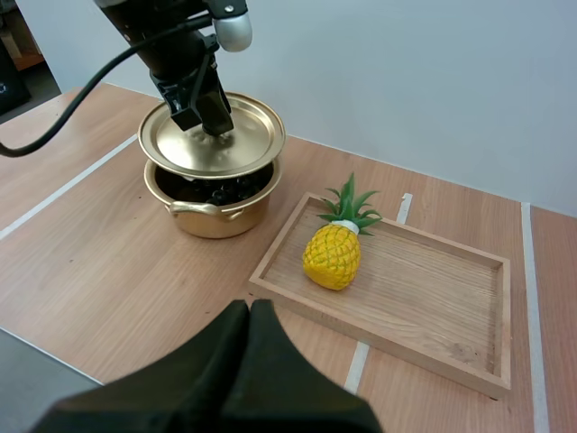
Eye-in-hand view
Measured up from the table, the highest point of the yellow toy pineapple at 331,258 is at 7.0 centimeters.
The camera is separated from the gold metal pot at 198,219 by 39.5 centimeters.
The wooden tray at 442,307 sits 37.5 centimeters from the camera.
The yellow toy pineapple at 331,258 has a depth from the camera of 34.7 centimeters.
